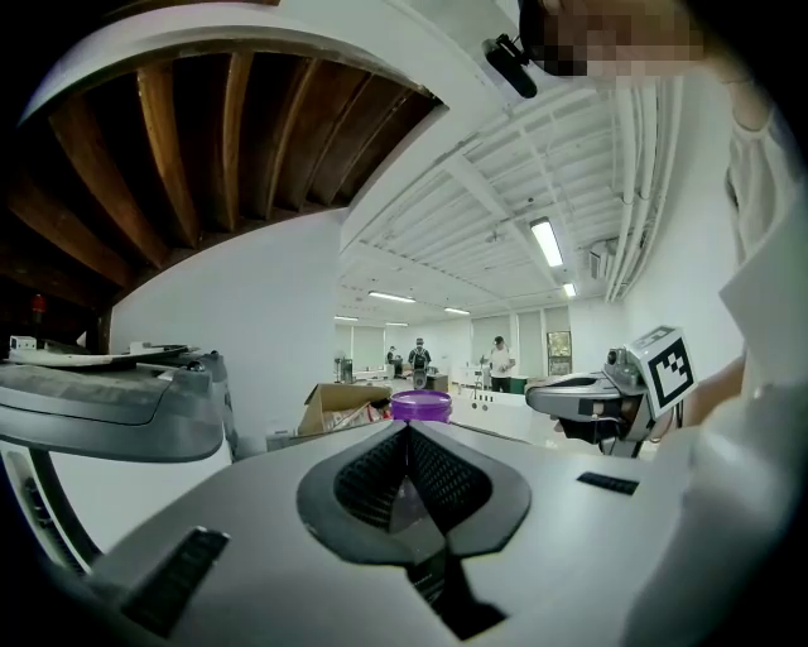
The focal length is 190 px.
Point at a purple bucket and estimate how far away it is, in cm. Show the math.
Position in the image: (410, 405)
Endpoints: (391, 403), (450, 407)
Apparent size = √((450 - 391)² + (407 - 403)²) = 59 px
Physical size ≈ 14.4 cm
Depth = focal length · physical size / apparent size = 190 · 14.4 / 59 = 46.4 cm
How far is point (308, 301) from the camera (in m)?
1.476
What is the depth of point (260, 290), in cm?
119.3
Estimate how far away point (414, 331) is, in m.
5.643
